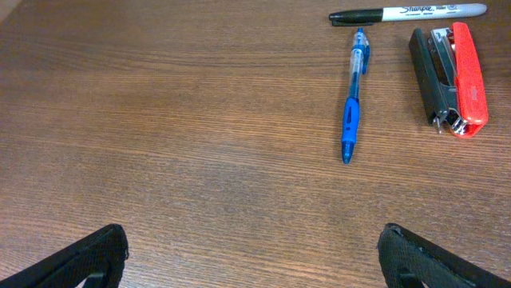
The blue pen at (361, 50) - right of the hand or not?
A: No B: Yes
B
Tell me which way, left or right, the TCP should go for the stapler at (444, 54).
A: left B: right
B
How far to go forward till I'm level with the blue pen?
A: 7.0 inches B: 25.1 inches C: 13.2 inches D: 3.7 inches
A
